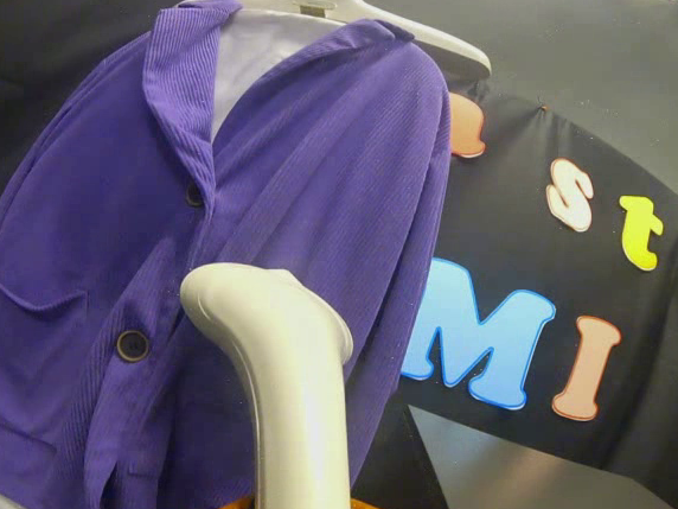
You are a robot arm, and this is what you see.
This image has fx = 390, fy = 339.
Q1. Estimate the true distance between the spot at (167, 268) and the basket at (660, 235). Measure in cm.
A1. Not found.

